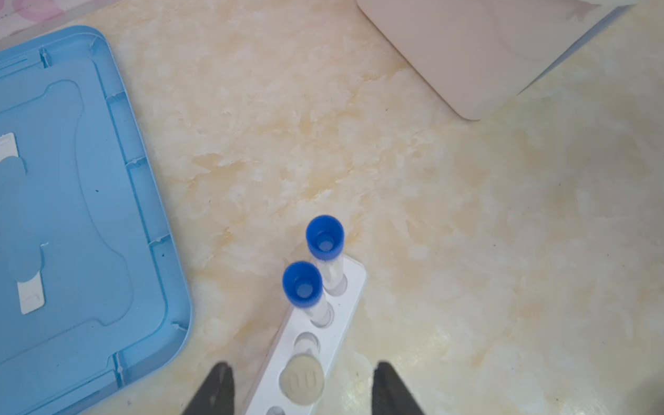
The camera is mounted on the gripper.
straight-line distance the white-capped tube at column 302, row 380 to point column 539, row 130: 33.0 centimeters.
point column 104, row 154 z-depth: 31.1 centimeters.
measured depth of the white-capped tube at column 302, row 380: 13.0 centimeters.
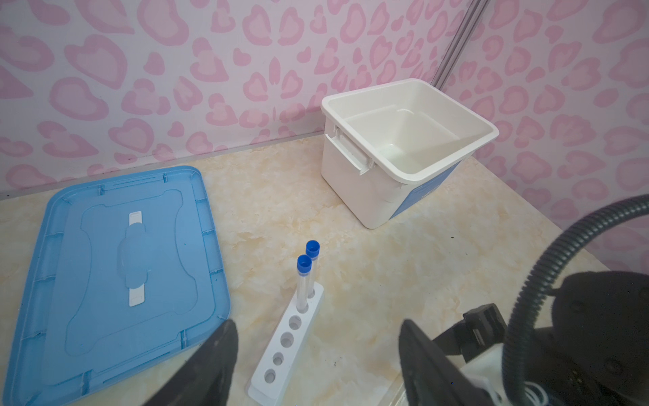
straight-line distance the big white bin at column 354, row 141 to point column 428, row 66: 57.7 centimeters.
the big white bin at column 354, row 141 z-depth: 37.9 centimeters.
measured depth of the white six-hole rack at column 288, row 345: 29.7 centimeters.
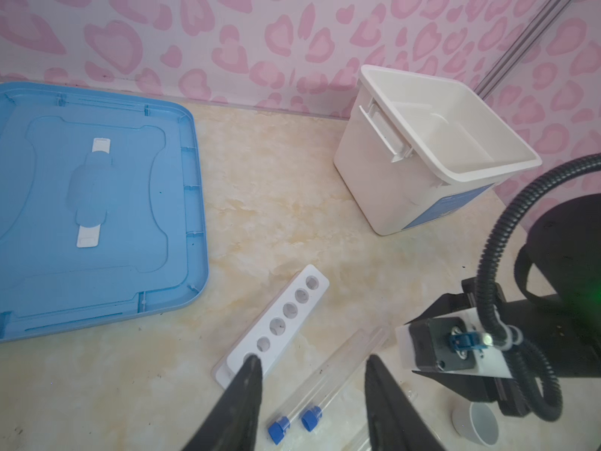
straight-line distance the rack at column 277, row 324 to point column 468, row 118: 57.1 centimeters.
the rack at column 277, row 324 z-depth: 27.8 centimeters.
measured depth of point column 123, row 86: 46.1 centimeters.
